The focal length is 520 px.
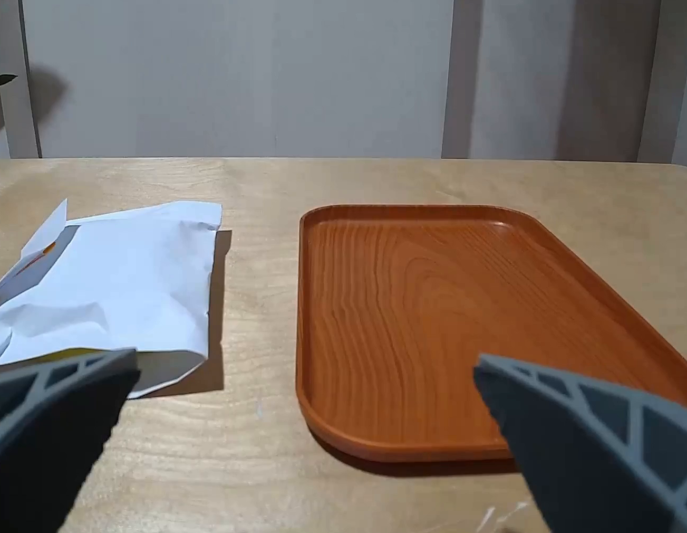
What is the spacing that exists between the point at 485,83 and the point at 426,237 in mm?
1465

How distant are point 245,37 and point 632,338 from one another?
1499 mm

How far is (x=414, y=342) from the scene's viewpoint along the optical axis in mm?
250

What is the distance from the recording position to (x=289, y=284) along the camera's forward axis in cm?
30.1

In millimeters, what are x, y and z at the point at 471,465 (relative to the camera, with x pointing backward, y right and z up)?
(-186, 46, -71)

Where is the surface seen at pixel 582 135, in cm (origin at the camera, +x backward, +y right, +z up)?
(-175.4, 84.2, 44.5)

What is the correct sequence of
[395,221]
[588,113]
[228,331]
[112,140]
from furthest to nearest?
[588,113] → [112,140] → [395,221] → [228,331]

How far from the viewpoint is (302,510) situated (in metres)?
0.167

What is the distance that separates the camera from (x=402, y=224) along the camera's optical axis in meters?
0.379

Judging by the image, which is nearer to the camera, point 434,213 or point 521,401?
point 521,401

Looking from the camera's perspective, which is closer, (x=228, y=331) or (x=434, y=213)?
(x=228, y=331)

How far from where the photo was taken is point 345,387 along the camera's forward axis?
21.9 cm

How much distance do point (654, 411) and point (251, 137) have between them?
1640mm

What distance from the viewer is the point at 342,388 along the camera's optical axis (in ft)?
0.717

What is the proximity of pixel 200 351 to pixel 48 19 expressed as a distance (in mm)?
1657

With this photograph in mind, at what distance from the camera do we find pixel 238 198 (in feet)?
1.408

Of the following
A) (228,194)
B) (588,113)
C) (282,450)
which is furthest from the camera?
(588,113)

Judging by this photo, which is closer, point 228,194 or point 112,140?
point 228,194

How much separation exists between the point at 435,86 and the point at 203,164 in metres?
1.093

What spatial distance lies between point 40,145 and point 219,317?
1.644 m

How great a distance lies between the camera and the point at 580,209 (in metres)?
0.435

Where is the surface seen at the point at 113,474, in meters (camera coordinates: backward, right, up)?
(-0.173, -0.079, -0.073)

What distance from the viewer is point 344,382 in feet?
0.725
